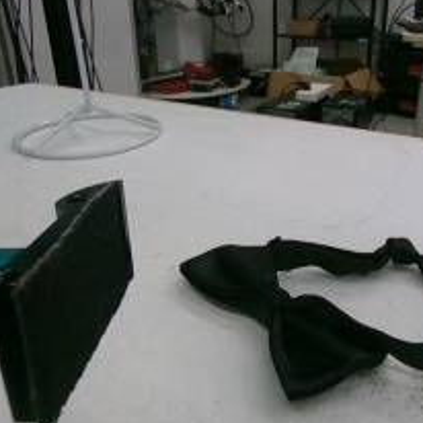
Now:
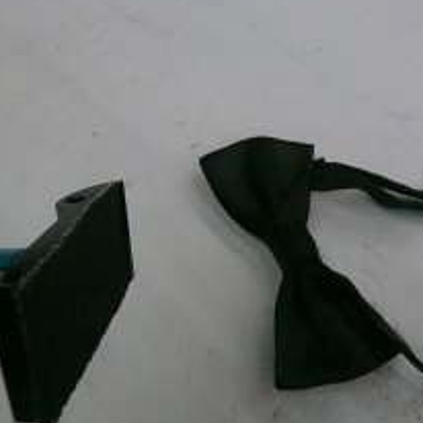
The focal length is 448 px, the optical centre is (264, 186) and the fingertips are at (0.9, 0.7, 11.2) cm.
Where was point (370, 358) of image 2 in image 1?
[360, 353]
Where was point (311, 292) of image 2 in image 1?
[295, 322]
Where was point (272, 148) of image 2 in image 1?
[237, 251]
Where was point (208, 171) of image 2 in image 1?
[188, 273]
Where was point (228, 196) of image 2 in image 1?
[209, 283]
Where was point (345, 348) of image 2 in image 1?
[337, 350]
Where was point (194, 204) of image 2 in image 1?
[180, 302]
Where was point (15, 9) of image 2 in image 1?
[3, 212]
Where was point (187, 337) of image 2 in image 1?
[194, 393]
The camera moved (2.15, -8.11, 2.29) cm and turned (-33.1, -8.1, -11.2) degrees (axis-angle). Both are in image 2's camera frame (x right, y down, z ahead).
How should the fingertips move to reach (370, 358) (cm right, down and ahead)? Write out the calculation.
Match in image 1: (360, 353)
Lens distortion: small
Corrected for the turn = (360, 353) rotated by (33.1, 8.1, 11.2) degrees = (414, 109)
Disparity in y = 109 - 358 = -249 px
Pixels from centre = 109 - 186 = -77 px
Depth = (focal length * move down - pixels from centre * move ahead) / disparity = (448 * (-8.11) - (-77) * 2.29) / (-249) = (-3633.28 - (-176.33)) / (-249) = -3456.95 / (-249) = 13.9 cm
Right of the camera = (x - centre x) * depth / focal length = (370 - 264) * 13.9 / 448 = 3.3 cm
Down from the camera = (y - centre y) * depth / focal length = (358 - 186) * 13.9 / 448 = 5.3 cm
Offset = (right, down, depth) - fingertips = (3.3, 5.3, 13.9) - (0.9, 0.7, 11.2) = (2.4, 4.6, 2.7) cm
If I closed now, would that point be between the fingertips? no
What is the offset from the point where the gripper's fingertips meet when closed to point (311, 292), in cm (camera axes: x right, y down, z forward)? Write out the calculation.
Match in image 1: (295, 322)
Lens distortion: small
Corrected for the turn = (295, 322) rotated by (33.1, 8.1, 11.2) degrees = (359, 67)
Disparity in y = 67 - 292 = -225 px
Pixels from centre = 67 - 186 = -119 px
Depth = (focal length * move down - pixels from centre * move ahead) / disparity = (448 * (-8.11) - (-119) * 2.29) / (-225) = (-3633.28 - (-272.51)) / (-225) = -3360.77 / (-225) = 14.9 cm
Right of the camera = (x - centre x) * depth / focal length = (311 - 264) * 14.9 / 448 = 1.6 cm
Down from the camera = (y - centre y) * depth / focal length = (292 - 186) * 14.9 / 448 = 3.5 cm
Offset = (right, down, depth) - fingertips = (1.6, 3.5, 14.9) - (0.9, 0.7, 11.2) = (0.7, 2.8, 3.7) cm
If I closed now, would that point be between the fingertips? no
